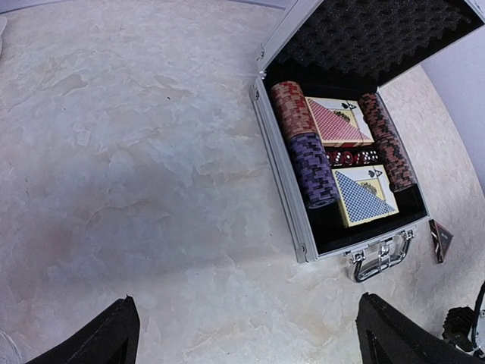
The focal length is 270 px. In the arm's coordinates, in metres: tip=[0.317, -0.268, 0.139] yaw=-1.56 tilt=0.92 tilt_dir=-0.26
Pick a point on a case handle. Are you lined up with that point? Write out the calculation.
Case handle: at (386, 261)
Going straight down, the gripper lands at: (194, 304)
Gap right in the image ≈ 0.212 m
Gap up in the image ≈ 0.032 m
Image right, in the arm's axes = (cos(yaw), sin(yaw)) = (cos(-1.56), sin(-1.56)) = (0.011, -1.000)
Image up, in the arm's axes = (-sin(yaw), cos(yaw)) = (1.000, 0.011)
Move = gap right × image right + gap up × image up = 0.212 × (0.011, -1.000) + 0.032 × (1.000, 0.011) = (0.034, -0.212) m
New position = tip + move = (0.317, -0.268) + (0.034, -0.212) = (0.351, -0.480) m
Length of the move = √(0.034² + (-0.212)²) = 0.215 m
Lined up (within 0.02 m)? 0.215 ≥ 0.02, so no
